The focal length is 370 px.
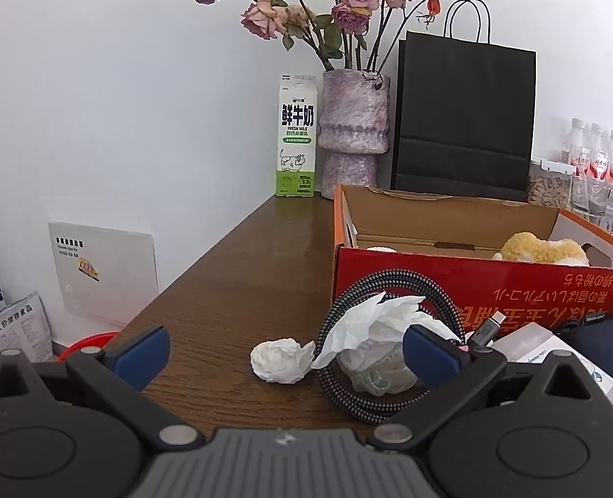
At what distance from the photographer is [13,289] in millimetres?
1126

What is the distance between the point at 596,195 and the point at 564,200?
7.7cm

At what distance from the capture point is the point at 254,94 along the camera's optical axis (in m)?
0.736

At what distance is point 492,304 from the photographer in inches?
9.60

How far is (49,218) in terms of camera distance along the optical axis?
96.2 centimetres

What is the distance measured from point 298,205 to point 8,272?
1.270 meters

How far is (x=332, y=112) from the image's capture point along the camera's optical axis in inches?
24.22

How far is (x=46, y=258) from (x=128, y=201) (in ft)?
1.525

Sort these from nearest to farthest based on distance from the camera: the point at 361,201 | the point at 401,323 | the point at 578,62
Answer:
the point at 401,323, the point at 361,201, the point at 578,62

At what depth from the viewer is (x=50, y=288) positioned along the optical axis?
1065 millimetres

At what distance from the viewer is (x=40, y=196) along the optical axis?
942 mm

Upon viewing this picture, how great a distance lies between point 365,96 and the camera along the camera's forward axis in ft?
1.926

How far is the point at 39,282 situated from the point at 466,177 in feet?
4.471

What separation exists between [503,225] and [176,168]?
71.3 cm

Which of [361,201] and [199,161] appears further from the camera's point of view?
[199,161]

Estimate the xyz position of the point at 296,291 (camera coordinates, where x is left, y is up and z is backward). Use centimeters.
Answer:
(0.9, -3.9, -33.9)

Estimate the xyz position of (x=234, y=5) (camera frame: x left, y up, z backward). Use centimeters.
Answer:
(15.3, 53.7, -66.9)

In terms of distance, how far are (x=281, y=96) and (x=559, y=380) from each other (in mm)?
646

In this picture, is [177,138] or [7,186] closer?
[177,138]

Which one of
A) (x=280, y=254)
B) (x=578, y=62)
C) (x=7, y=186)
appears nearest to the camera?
(x=280, y=254)

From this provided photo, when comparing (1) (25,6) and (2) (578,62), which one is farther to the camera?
(1) (25,6)

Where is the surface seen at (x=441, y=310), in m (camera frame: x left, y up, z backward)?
(-0.081, -0.037, -0.209)

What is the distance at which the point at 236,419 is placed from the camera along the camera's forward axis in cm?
18.8
